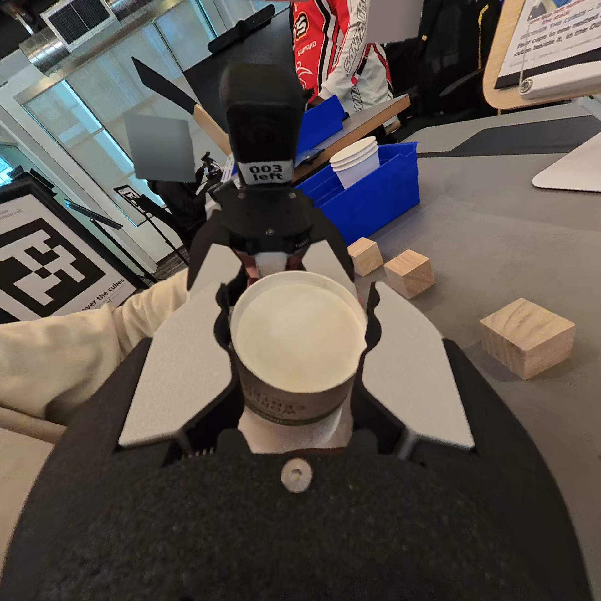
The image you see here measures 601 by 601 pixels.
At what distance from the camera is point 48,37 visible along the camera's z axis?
294.5 cm

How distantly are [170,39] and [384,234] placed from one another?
17.416 feet

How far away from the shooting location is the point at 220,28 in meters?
3.734

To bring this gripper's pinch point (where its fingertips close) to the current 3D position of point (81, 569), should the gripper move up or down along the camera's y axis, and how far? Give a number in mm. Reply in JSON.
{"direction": "down", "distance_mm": 50}

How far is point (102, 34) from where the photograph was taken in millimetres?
3179

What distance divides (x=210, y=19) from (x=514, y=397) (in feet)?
18.439

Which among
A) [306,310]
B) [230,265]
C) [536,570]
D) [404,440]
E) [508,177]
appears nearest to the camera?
[536,570]

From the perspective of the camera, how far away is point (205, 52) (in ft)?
12.648

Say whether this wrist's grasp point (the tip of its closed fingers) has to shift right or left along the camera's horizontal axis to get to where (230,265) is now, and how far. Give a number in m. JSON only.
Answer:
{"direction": "left", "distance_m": 0.048}

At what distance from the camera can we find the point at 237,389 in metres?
0.073

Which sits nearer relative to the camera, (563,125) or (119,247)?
(563,125)

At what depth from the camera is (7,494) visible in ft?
0.791

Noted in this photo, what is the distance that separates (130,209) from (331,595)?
562.5 cm

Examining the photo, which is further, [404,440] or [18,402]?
[18,402]

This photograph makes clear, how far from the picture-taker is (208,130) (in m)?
1.200

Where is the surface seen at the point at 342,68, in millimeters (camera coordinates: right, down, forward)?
(167, -930, 1009)

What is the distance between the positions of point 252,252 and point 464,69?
1.830m

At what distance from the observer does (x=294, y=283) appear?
127 mm

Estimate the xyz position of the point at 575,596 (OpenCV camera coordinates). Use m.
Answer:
(0.043, 0.046, 0.039)

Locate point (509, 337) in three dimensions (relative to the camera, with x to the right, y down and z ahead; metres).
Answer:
(0.156, 0.028, 0.188)

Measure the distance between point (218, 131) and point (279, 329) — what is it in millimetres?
1281

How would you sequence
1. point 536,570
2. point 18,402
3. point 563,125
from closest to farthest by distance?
1. point 536,570
2. point 18,402
3. point 563,125

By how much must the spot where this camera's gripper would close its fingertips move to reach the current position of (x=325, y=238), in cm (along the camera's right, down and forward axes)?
(2.0, -3.9, 5.2)

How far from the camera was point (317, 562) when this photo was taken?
3.9cm

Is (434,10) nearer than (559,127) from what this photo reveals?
No

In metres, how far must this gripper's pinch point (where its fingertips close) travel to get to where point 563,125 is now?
0.611

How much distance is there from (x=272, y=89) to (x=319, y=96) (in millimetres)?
1197
